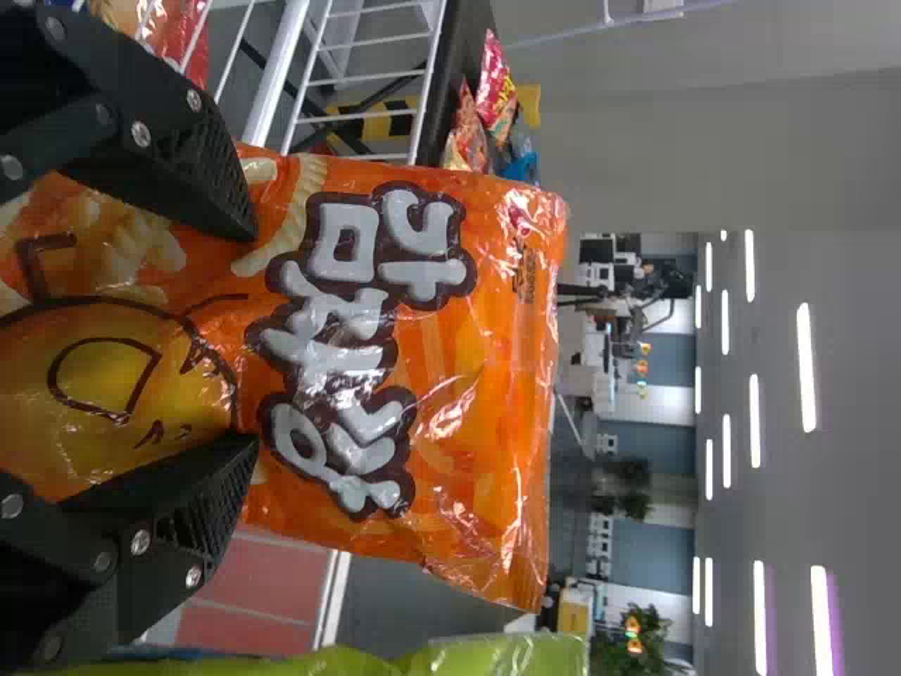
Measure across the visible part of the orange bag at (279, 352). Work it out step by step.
True size ≈ 11.9 cm
Edge pixels: (258, 527), (303, 154)
Size in the image = sqrt((303 - 258)^2 + (527 - 154)^2) = 376 px
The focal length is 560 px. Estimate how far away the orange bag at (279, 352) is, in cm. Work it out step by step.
Distance = focal length * true size / size in the image = 560 * 11.9 / 376 = 17.7 cm
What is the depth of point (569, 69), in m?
1.738
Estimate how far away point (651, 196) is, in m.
2.048
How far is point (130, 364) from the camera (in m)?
0.146
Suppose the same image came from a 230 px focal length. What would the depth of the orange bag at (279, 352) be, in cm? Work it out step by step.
Distance = focal length * true size / size in the image = 230 * 11.9 / 376 = 7.3 cm
